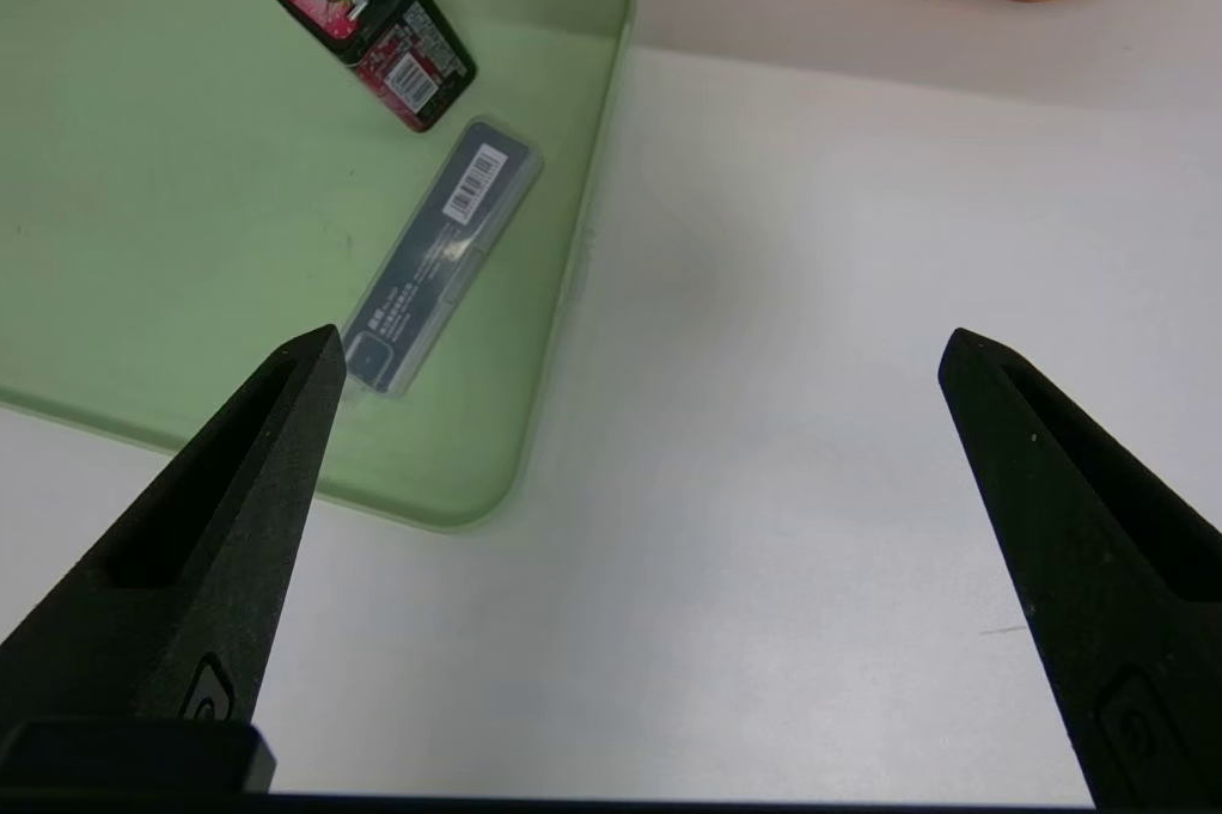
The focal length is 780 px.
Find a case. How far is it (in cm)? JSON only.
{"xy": [441, 258], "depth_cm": 33.2}
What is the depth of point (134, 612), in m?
0.069
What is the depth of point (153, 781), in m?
0.054
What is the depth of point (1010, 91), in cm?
31.1
